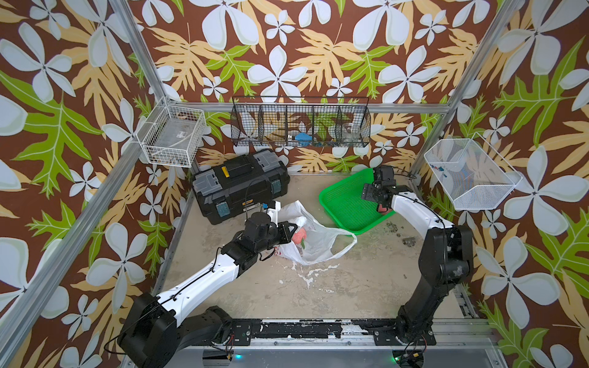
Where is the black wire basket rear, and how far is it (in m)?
(276, 121), 0.995 m
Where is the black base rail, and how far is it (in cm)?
(381, 332), 75.5 cm
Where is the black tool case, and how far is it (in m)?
(223, 193), 0.920 m
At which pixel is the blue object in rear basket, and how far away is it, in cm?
(303, 139), 96.1 cm
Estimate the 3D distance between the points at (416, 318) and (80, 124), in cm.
102.9
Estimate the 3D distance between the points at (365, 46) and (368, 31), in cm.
4.4
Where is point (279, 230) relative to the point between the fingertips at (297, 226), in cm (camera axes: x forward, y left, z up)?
-8.5, 5.9, 0.0
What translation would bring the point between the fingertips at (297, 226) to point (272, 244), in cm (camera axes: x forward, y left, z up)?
-10.9, 7.8, -3.9
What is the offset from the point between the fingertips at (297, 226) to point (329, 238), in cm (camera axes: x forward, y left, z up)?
9.9, -12.7, -6.0
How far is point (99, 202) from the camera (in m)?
0.594
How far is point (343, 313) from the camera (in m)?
0.803
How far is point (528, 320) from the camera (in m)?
0.634
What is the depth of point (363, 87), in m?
0.904
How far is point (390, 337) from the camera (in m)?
0.748
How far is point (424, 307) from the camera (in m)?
0.593
